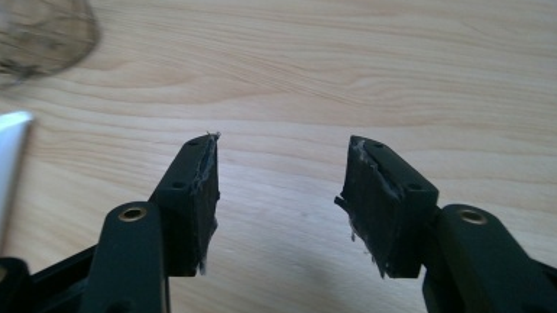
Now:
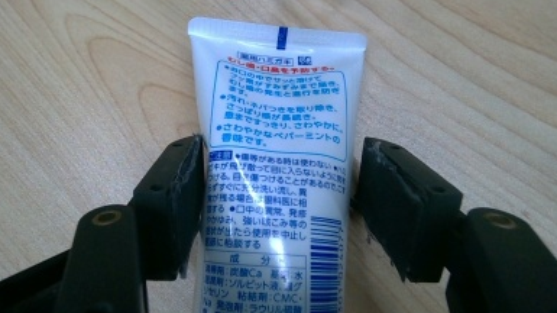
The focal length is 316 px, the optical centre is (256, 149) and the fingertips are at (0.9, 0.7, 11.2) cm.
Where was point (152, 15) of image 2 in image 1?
out of view
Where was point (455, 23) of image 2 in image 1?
[94, 90]
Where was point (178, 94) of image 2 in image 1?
out of view
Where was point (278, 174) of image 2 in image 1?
out of view
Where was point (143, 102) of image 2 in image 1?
out of view
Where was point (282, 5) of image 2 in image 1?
out of view
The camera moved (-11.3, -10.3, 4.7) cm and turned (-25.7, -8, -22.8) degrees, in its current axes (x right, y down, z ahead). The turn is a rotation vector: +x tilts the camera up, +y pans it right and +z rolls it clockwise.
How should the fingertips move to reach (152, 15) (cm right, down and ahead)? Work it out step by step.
In image 1: out of view, so can't triangulate
Depth ≈ 12.3 cm
Right of the camera = (x − centre x) × depth / focal length = (152 − 256) × 12.3 / 316 = -4.0 cm
Down from the camera = (y − centre y) × depth / focal length = (15 − 149) × 12.3 / 316 = -5.2 cm
From the fingertips = (right, down, depth) − fingertips = (-4.0, -5.2, 12.3) − (0.9, 0.7, 11.2) = (-4.9, -5.9, 1.1) cm
Between the fingers? no
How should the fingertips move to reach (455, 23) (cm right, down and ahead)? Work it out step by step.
In image 1: (94, 90)
Lens distortion: small
Without the rotation = (94, 90) rotated by (25.7, 8, 22.8) degrees = (185, -138)
Parallax in x = 185 − 455 = -270 px
Pixels from centre = 185 − 256 = -71 px
Depth = (focal length × move right − pixels from centre × move ahead) / parallax = (316 × (-11.3) − (-71) × 4.7) / (-270) = (-3570.8 − (-333.7)) / (-270) = -3237.1 / (-270) = 12.0 cm
Right of the camera = (x − centre x) × depth / focal length = (455 − 256) × 12.0 / 316 = 7.6 cm
Down from the camera = (y − centre y) × depth / focal length = (23 − 149) × 12.0 / 316 = -4.8 cm
From the fingertips = (right, down, depth) − fingertips = (7.6, -4.8, 12.0) − (0.9, 0.7, 11.2) = (6.7, -5.5, 0.8) cm
Between the fingers? no
